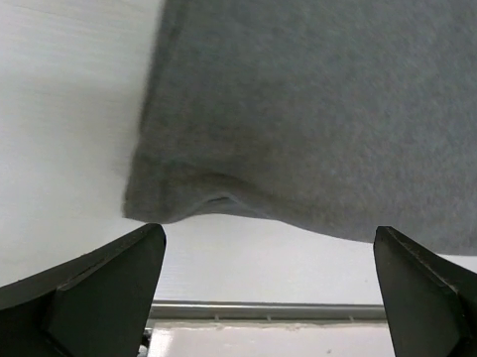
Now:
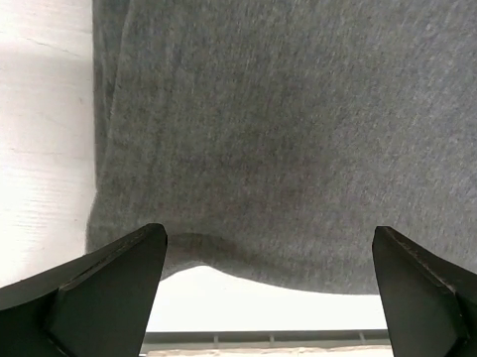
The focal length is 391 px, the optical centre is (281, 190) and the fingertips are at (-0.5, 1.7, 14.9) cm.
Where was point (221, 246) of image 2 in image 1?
[242, 187]
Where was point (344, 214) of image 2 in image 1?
[346, 164]
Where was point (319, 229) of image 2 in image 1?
[325, 177]
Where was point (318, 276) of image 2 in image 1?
[324, 217]
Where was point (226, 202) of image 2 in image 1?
[252, 145]
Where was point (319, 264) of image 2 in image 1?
[324, 208]
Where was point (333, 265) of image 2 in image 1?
[336, 210]
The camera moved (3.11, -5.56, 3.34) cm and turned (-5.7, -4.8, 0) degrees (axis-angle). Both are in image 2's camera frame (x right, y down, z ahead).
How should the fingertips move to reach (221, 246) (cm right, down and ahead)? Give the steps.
In image 1: (242, 187)
Lens distortion: small
With the camera's turn undone = (242, 187) rotated by (5.7, 4.8, 0) degrees = (275, 148)
Parallax in y = 148 - 246 = -98 px
Pixels from centre = 148 - 190 = -42 px
Depth = (focal length · move down - pixels from centre · move ahead) / parallax = (391 · (-5.56) - (-42) · 3.34) / (-98) = (-2173.96 - (-140.28)) / (-98) = -2033.68 / (-98) = 20.8 cm
Right of the camera = (x - centre x) · depth / focal length = (221 - 281) · 20.8 / 391 = -3.2 cm
Down from the camera = (y - centre y) · depth / focal length = (246 - 190) · 20.8 / 391 = 3.0 cm
From the fingertips = (right, down, depth) - fingertips = (-3.2, 3.0, 20.8) - (-0.5, 1.7, 14.9) = (-2.7, 1.3, 5.9) cm
Between the fingers? no
